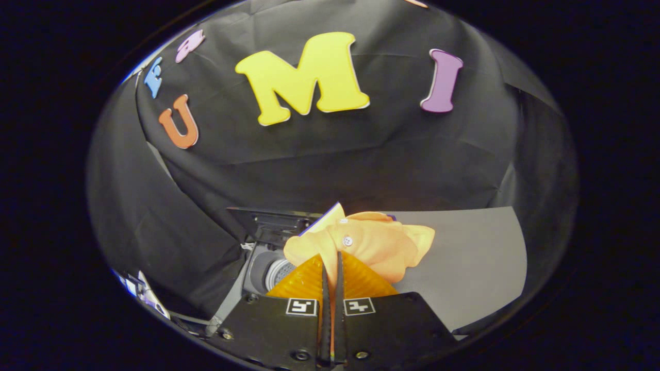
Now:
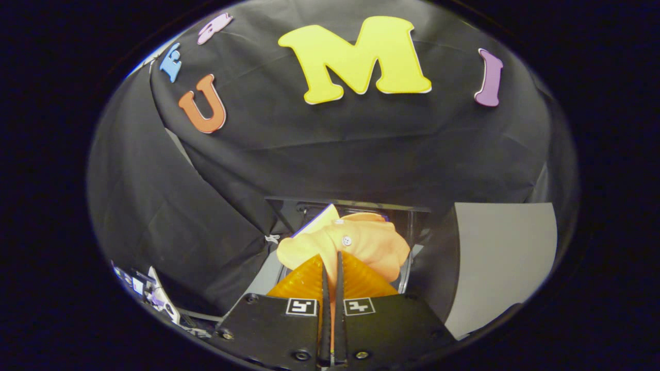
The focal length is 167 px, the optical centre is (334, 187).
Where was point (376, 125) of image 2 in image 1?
[322, 141]
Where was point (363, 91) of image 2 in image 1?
[306, 112]
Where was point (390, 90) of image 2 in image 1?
[330, 109]
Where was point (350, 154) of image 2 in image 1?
[304, 168]
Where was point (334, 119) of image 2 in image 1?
[285, 138]
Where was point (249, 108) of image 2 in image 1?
[216, 128]
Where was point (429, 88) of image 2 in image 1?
[367, 103]
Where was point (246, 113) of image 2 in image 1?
[214, 132]
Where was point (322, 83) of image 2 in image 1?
[272, 107]
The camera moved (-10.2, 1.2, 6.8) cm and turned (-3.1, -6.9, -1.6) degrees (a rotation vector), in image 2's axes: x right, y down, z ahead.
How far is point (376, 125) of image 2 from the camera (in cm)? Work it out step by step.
Match in image 1: (322, 141)
Lens distortion: too large to triangulate
Depth ≈ 49.1 cm
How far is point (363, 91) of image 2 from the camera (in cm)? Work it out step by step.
Match in image 1: (306, 112)
Lens distortion: too large to triangulate
Depth ≈ 38.6 cm
